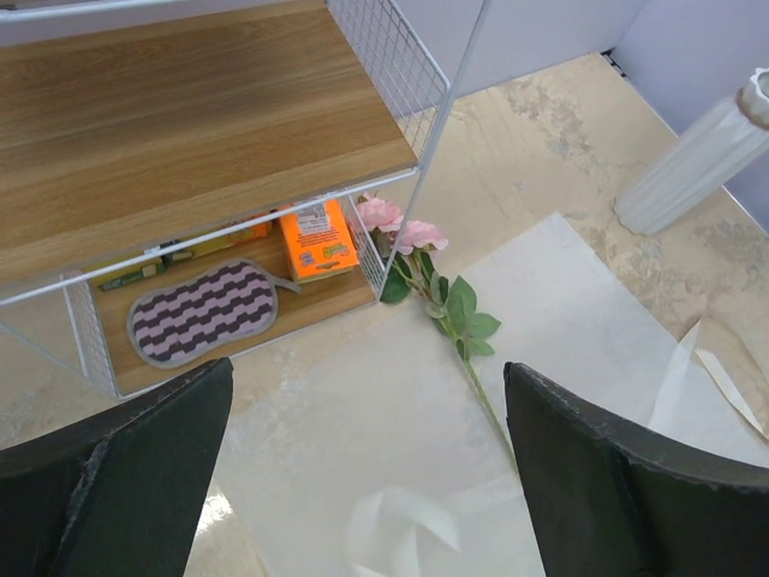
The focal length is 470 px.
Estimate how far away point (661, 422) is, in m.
0.578
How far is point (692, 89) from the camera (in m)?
0.802
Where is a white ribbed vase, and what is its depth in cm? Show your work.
Pixel: (727, 138)
Edge pixels: (684, 133), (725, 181)
Apparent size = sqrt((725 - 684)^2 + (181 - 133)^2) = 63 px
True size: about 7.6 cm
Distance from the camera = focal length * true size / apparent size = 470 * 7.6 / 63 = 56.7 cm
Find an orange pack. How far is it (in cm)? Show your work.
Pixel: (319, 241)
Edge pixels: (287, 250), (348, 232)
Apparent size = sqrt((348 - 287)^2 + (250 - 232)^2) = 64 px
True size: about 7.1 cm
Distance from the camera = focal length * true size / apparent size = 470 * 7.1 / 64 = 52.1 cm
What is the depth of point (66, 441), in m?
0.083
